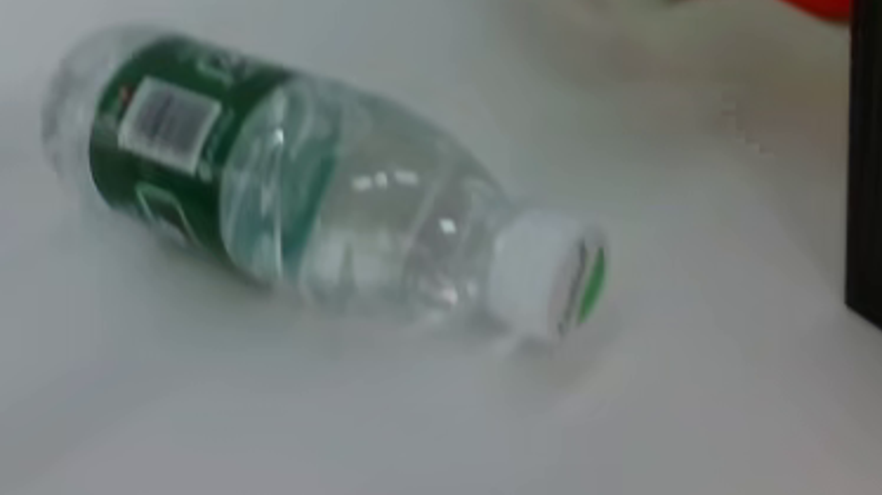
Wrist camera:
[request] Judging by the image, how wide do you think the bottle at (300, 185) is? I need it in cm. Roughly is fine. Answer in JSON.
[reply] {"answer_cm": 6}
